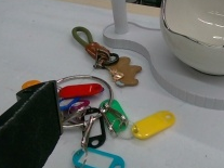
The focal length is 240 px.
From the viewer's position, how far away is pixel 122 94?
10.69 inches

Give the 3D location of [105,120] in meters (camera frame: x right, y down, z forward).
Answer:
(-0.006, 0.037, 0.240)

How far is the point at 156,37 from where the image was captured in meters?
0.33

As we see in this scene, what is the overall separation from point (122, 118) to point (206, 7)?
175 millimetres

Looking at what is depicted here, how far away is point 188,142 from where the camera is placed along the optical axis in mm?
211

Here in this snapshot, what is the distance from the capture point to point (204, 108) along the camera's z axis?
0.24 metres

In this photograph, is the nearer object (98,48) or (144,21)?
(98,48)

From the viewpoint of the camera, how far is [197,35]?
0.923 feet

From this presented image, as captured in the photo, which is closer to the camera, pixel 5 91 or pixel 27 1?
pixel 5 91

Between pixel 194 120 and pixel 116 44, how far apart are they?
0.546 feet

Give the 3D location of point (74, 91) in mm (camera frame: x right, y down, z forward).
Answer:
(-40, 8, 265)

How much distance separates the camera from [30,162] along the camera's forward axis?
7.4 cm

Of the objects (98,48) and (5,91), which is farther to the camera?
(98,48)

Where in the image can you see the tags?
(97,117)

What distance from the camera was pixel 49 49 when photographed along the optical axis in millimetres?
369

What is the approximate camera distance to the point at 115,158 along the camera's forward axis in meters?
0.21

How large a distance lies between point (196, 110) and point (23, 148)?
7.99 inches

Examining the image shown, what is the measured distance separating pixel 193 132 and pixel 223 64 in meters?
0.07
